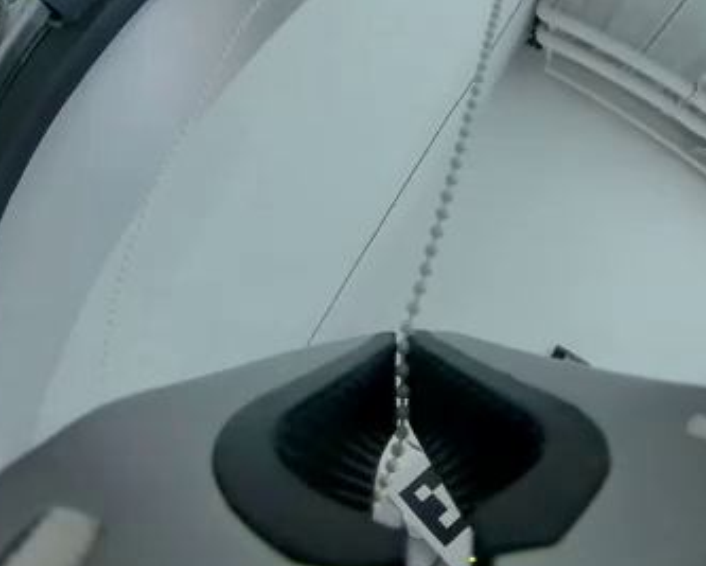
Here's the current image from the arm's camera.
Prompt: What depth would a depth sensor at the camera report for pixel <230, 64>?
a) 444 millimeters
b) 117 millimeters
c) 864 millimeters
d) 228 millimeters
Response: d

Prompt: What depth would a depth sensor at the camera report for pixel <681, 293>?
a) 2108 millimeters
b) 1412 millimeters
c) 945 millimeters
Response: b

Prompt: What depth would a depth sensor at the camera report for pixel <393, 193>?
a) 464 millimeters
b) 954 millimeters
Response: b

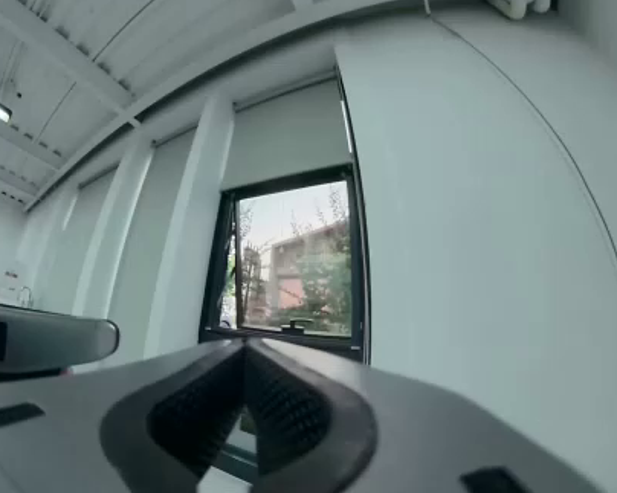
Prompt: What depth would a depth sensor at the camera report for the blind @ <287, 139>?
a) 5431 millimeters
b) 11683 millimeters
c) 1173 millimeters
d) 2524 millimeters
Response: c

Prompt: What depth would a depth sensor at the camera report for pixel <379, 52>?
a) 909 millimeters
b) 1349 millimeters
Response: a

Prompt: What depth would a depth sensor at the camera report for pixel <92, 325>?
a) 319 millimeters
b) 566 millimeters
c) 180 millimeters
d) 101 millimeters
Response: d

